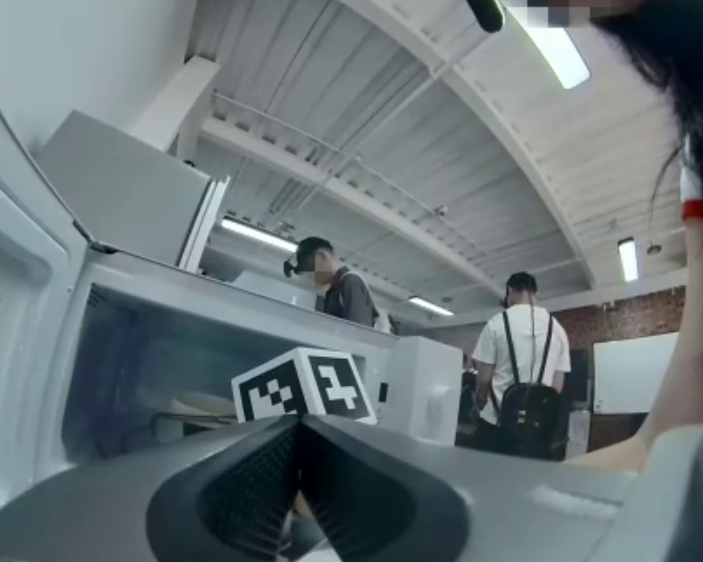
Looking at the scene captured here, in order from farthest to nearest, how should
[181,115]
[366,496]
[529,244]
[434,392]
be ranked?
[529,244]
[181,115]
[434,392]
[366,496]

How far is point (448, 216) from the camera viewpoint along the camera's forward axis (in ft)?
9.790

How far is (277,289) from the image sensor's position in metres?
3.684

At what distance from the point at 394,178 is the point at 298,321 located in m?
2.588

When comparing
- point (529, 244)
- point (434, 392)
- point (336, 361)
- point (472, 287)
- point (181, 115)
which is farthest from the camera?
point (472, 287)

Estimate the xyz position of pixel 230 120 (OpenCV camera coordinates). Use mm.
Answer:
(-1026, -1450, 1988)

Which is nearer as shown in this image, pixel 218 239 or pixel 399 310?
pixel 218 239

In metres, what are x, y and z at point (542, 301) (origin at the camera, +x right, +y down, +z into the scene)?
(3.448, 0.339, 4.337)

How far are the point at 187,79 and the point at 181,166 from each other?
1.320 meters

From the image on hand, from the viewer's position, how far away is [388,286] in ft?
14.586

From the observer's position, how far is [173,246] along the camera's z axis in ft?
2.000

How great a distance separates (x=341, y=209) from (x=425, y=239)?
3.586ft

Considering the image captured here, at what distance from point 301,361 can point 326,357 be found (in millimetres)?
30

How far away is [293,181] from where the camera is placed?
2670 millimetres

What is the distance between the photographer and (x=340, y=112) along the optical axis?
1.919 meters

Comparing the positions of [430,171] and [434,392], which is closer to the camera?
[434,392]

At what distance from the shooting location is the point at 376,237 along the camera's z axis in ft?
11.437

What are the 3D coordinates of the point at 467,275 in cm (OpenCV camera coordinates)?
(170.4, -8.5, 380.2)

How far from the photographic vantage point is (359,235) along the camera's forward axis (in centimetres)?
349.6

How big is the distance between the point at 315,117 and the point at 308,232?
5.670 ft

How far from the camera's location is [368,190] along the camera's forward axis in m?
2.756

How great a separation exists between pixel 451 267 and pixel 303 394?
3769 millimetres

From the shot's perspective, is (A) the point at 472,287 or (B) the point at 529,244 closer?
(B) the point at 529,244
